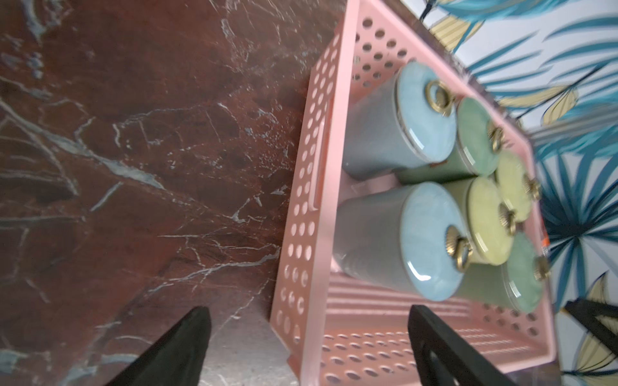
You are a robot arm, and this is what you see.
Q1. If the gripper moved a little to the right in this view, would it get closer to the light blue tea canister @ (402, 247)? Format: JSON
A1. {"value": "yes"}

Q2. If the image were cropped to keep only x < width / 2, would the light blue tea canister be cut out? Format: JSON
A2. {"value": "yes"}

